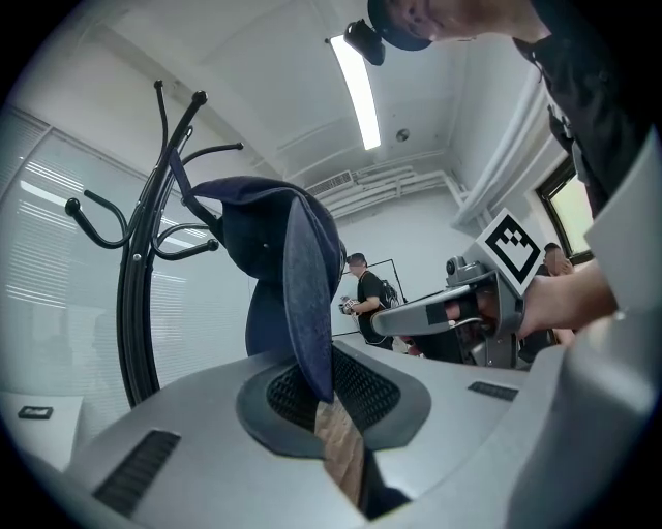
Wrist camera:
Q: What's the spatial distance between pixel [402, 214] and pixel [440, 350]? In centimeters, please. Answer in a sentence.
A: The 3D distance between pixel [402, 214] and pixel [440, 350] comes to 273 cm.
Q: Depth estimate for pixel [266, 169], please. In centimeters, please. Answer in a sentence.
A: The estimated depth of pixel [266, 169] from the camera is 215 cm.
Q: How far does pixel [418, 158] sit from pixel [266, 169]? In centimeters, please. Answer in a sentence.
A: The distance of pixel [266, 169] from pixel [418, 158] is about 242 cm.
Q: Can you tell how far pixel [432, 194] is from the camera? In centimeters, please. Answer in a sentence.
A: Relative to the camera, pixel [432, 194] sits at a depth of 233 cm.
